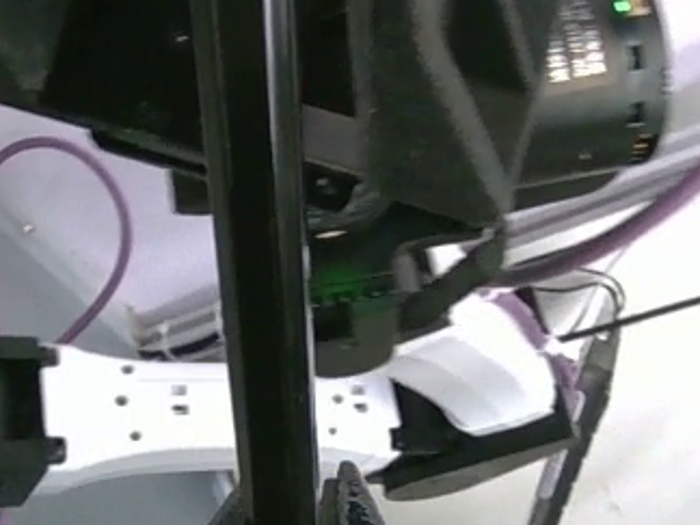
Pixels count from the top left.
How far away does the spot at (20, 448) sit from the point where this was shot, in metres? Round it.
Approximately 0.41 metres

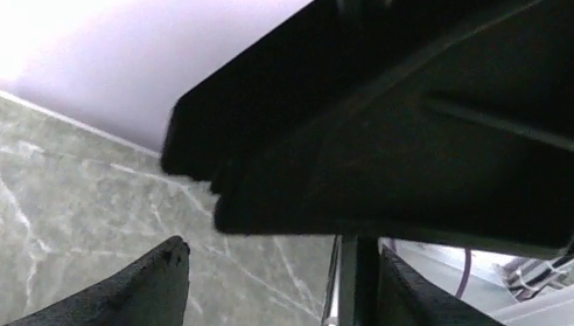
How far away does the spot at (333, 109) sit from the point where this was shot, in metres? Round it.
Approximately 0.07 metres

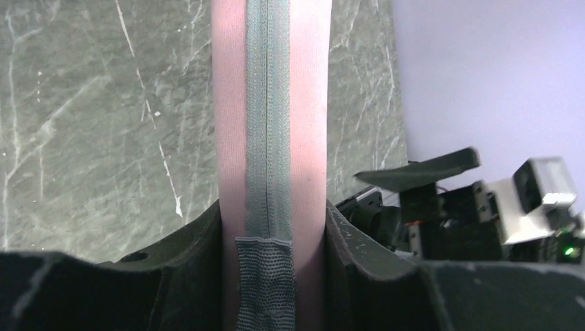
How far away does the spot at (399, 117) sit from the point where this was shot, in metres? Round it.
Approximately 0.76 metres

